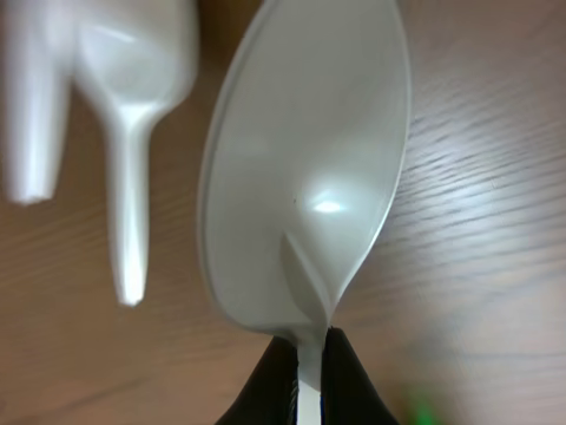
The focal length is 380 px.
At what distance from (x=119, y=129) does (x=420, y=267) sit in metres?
0.143

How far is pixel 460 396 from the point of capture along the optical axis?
0.765 feet

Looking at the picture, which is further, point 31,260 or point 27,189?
point 31,260

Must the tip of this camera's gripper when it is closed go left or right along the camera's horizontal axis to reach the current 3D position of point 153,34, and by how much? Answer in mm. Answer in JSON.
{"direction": "left", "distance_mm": 47}

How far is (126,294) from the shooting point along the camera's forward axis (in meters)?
0.203

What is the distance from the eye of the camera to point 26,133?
0.510 feet

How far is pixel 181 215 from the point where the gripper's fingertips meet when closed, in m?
0.097

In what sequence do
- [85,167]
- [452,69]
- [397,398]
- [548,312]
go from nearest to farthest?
[452,69] → [85,167] → [548,312] → [397,398]

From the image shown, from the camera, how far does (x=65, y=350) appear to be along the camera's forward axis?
0.772ft

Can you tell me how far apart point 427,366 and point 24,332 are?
0.236m

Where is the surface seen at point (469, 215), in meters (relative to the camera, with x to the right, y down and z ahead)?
(0.080, 0.001, 0.160)

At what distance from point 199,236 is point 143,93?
68 mm

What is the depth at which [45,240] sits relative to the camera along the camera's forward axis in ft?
0.613

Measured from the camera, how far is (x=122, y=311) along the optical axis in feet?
0.694

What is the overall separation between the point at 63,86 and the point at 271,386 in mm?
134

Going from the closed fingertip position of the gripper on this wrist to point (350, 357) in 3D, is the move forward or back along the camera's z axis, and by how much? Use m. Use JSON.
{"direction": "back", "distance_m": 0.020}

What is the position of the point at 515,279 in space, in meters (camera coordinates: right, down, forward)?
(0.112, 0.032, 0.178)

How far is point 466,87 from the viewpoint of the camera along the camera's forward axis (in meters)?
0.131

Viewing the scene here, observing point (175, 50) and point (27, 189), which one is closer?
point (175, 50)

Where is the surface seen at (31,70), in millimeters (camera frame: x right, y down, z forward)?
(-90, -51, 141)

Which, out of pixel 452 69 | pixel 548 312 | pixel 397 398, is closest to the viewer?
pixel 452 69

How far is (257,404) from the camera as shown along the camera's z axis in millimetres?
59

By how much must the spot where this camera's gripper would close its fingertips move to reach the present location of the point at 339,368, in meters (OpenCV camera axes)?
(0.006, -0.005, -0.026)

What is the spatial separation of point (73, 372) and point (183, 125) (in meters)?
0.192

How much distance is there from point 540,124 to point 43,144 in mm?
193

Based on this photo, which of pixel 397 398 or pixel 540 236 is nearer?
pixel 540 236

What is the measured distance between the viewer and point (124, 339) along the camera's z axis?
225 mm
